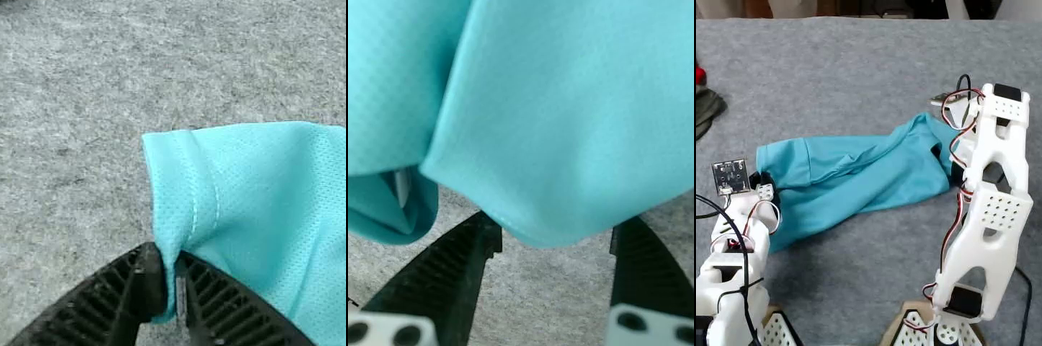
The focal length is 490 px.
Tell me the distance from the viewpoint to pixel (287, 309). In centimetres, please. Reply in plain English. 13.5 cm or so.
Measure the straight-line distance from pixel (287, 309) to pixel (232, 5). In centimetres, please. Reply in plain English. They're about 16.3 cm apart.
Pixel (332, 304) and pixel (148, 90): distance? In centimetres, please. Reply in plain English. About 11.9 cm, straight-line.
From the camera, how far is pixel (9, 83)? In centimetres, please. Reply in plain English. Roughly 21.4 cm from the viewpoint.
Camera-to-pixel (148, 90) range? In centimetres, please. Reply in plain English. 21.2 cm from the camera.
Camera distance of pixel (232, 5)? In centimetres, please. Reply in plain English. Somewhere near 24.5 cm.
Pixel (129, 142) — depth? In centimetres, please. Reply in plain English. Maybe 19.7 cm.
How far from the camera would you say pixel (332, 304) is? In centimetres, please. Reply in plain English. Depth: 13.4 cm.
